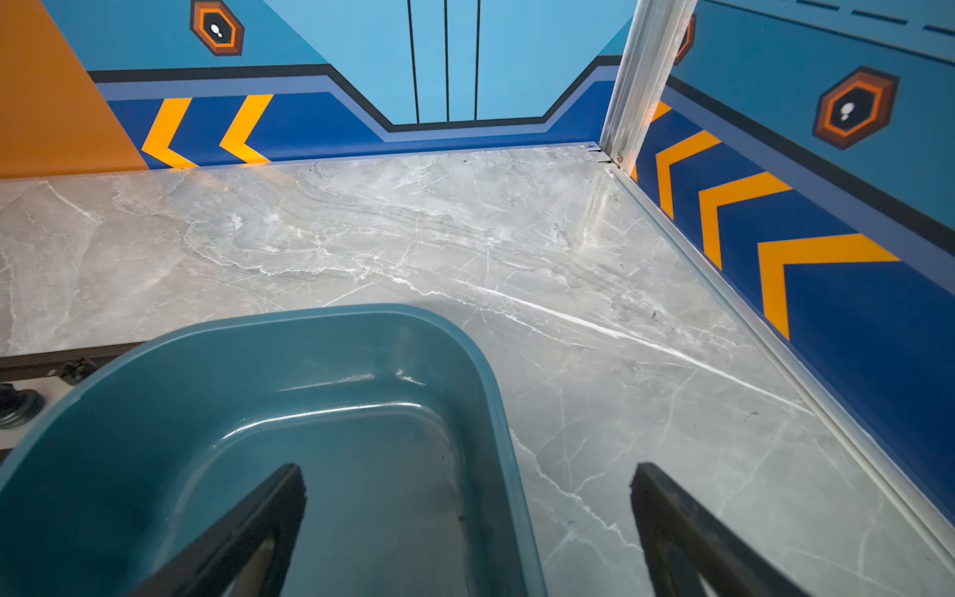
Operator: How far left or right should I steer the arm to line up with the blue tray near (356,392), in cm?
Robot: left: 5.7
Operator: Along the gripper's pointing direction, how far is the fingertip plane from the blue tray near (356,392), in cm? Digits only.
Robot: 7.7
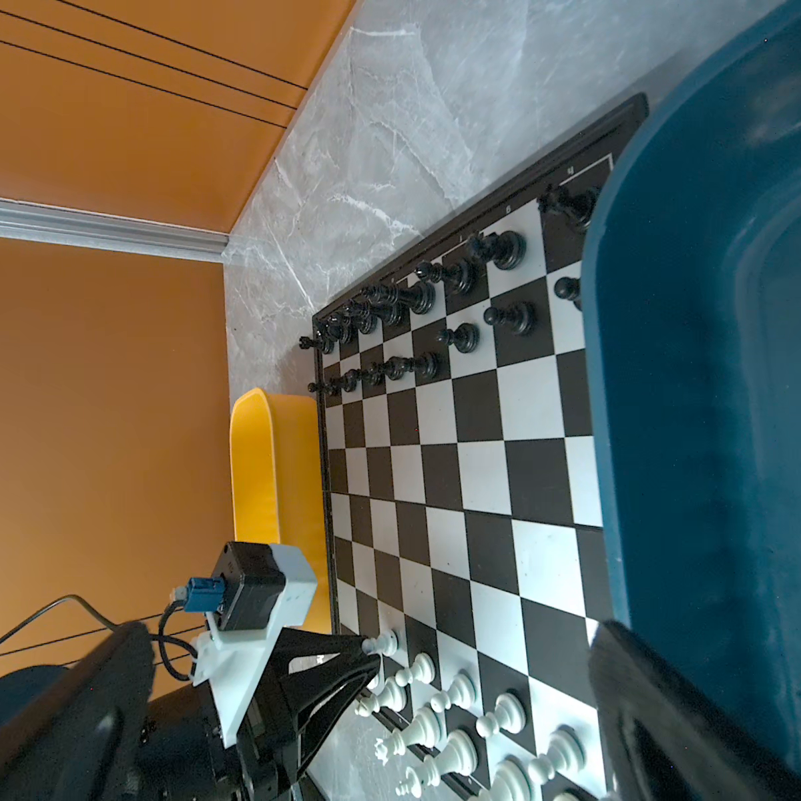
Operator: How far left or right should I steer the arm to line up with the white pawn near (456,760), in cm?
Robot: right: 5.1
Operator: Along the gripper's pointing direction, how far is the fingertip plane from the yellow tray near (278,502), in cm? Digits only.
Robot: 25.6
